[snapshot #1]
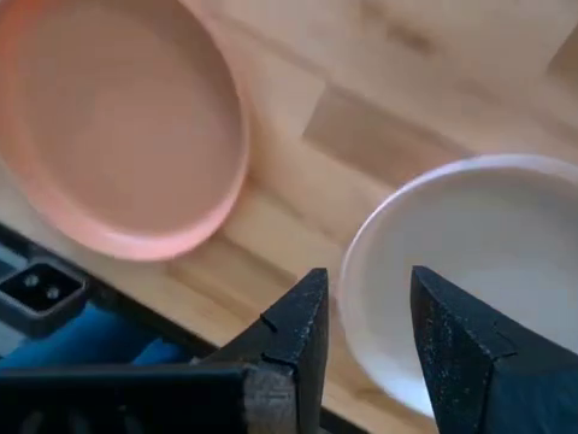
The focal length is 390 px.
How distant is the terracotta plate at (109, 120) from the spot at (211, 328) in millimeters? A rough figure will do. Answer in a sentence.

The Euclidean distance from the spot at (211, 328) to the terracotta plate at (109, 120) measures 169 millimeters.

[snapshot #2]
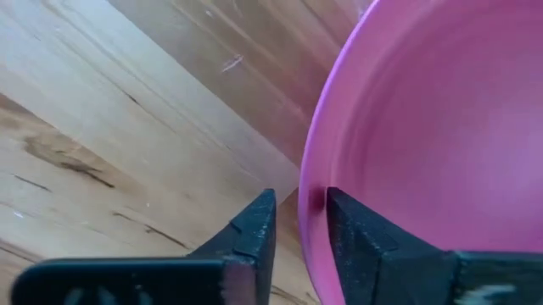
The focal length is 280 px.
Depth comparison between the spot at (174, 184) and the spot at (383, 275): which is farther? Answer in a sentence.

Between the spot at (383, 275) and the spot at (174, 184), the one that lies farther from the camera is the spot at (174, 184).

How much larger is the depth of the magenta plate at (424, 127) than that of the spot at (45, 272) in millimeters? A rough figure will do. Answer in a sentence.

The depth of the magenta plate at (424, 127) exceeds that of the spot at (45, 272) by 77 millimeters.

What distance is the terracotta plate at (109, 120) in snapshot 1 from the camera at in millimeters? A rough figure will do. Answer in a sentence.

Relative to the camera, the terracotta plate at (109, 120) in snapshot 1 sits at a depth of 280 millimeters.

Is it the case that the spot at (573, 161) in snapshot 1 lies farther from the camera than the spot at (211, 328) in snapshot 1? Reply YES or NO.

NO

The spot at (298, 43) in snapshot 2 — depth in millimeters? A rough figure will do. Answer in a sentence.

The range from the camera to the spot at (298, 43) in snapshot 2 is 102 millimeters.

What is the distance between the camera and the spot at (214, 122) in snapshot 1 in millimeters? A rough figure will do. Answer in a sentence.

In camera coordinates, the spot at (214, 122) in snapshot 1 has a depth of 257 millimeters.

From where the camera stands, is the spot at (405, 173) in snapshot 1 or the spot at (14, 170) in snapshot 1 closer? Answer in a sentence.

Depth-wise, of the spot at (405, 173) in snapshot 1 and the spot at (14, 170) in snapshot 1, the nearer is the spot at (405, 173) in snapshot 1.

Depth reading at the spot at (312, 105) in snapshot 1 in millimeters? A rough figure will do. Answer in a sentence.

From the lens, the spot at (312, 105) in snapshot 1 is about 237 millimeters away.

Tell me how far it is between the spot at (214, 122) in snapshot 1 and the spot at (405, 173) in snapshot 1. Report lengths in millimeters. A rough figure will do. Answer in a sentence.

The actual distance between the spot at (214, 122) in snapshot 1 and the spot at (405, 173) in snapshot 1 is close to 126 millimeters.

